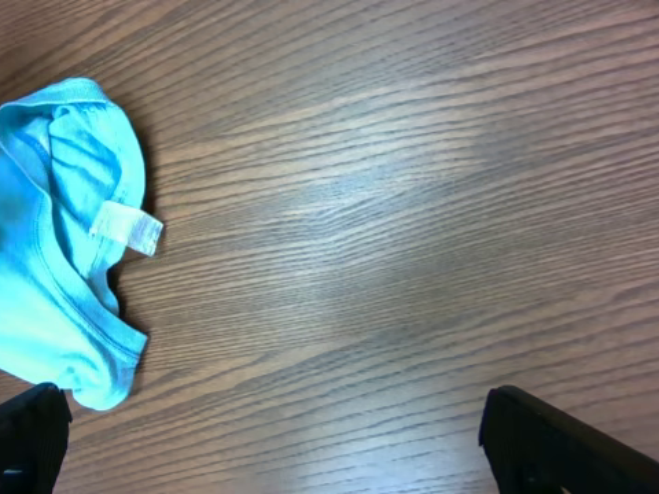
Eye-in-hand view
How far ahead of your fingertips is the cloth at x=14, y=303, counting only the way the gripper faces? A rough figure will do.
Still 19 centimetres.
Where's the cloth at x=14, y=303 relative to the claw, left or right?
Left, as far as I can tell.
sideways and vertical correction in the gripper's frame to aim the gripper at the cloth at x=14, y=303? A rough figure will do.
It's 18 centimetres to the left and 9 centimetres down in the gripper's frame.
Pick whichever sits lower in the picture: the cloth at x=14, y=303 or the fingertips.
The fingertips are lower in the picture.
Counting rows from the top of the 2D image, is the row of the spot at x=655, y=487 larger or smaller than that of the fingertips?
The row number is larger for the spot at x=655, y=487.
